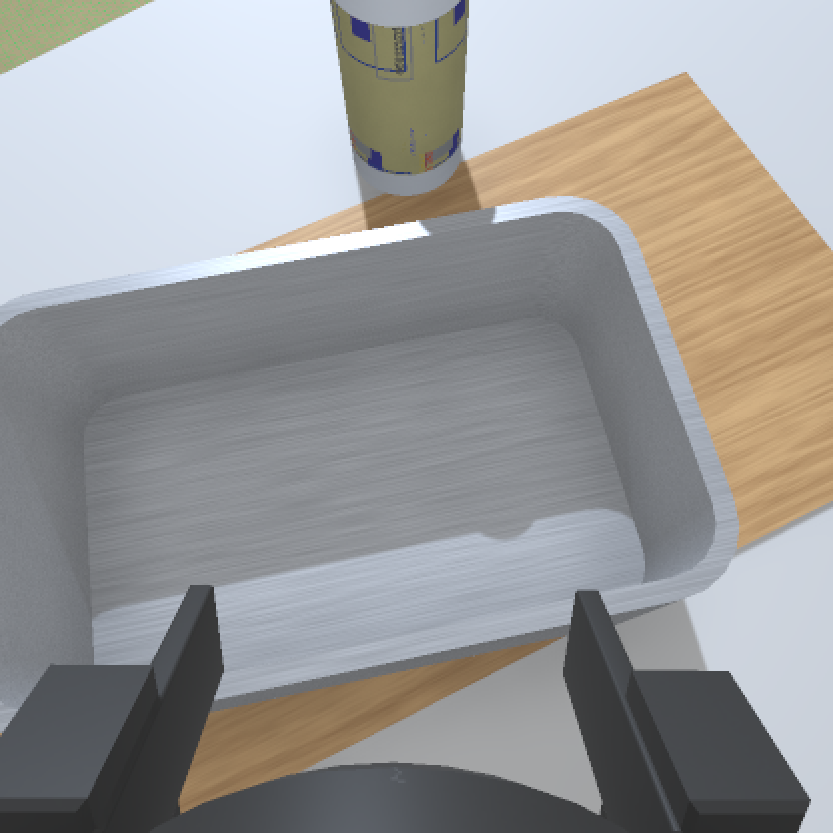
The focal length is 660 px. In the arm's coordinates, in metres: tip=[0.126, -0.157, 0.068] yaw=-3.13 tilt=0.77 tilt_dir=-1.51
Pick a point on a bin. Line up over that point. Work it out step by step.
Bin: pixel (332, 456)
Where the gripper would land, going straight down: (409, 655)
Error right in the picture ≈ -0.040 m
Error up in the picture ≈ 0.095 m
Picture right, in the arm's axes = (cos(yaw), sin(yaw)) = (cos(-3.13), sin(-3.13)) = (-1.000, -0.012)
Picture up, in the arm's axes = (-sin(yaw), cos(yaw)) = (0.012, -1.000)
Move = error right · picture right + error up · picture up = -0.040 · (-1.000, -0.012) + 0.095 · (0.012, -1.000) = (0.041, -0.095) m
Target = tip + move = (0.126, -0.157) + (0.041, -0.095) = (0.167, -0.252) m
Length of the move = √(0.041² + (-0.095)²) = 0.103 m
Lined up already (within 0.02 m)? 0.103 ≥ 0.02, so no
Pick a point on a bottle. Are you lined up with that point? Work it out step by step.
Bottle: pixel (404, 88)
Where the gripper would land, going straight down: (409, 655)
Error right in the picture ≈ -0.005 m
Error up in the picture ≈ 0.248 m
Picture right, in the arm's axes = (cos(yaw), sin(yaw)) = (cos(-3.13), sin(-3.13)) = (-1.000, -0.012)
Picture up, in the arm's axes = (-sin(yaw), cos(yaw)) = (0.012, -1.000)
Move = error right · picture right + error up · picture up = -0.005 · (-1.000, -0.012) + 0.248 · (0.012, -1.000) = (0.008, -0.248) m
Target = tip + move = (0.126, -0.157) + (0.008, -0.248) = (0.134, -0.405) m
Length of the move = √(0.008² + (-0.248)²) = 0.248 m
Lined up (within 0.02 m)? 0.248 ≥ 0.02, so no
